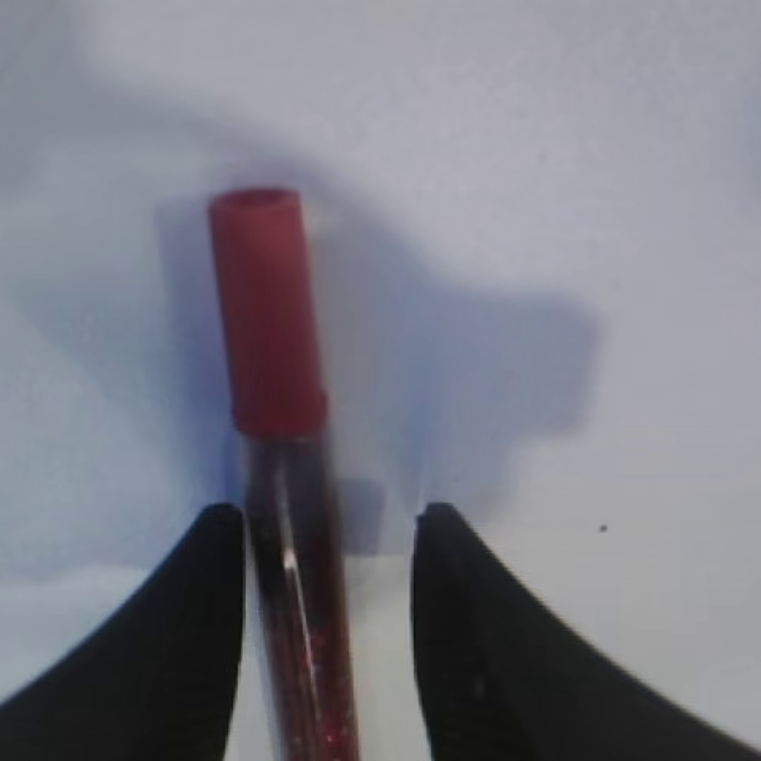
Distance from the claw tips to the colored glue tube near [286, 476] is estimated at 19 millimetres.
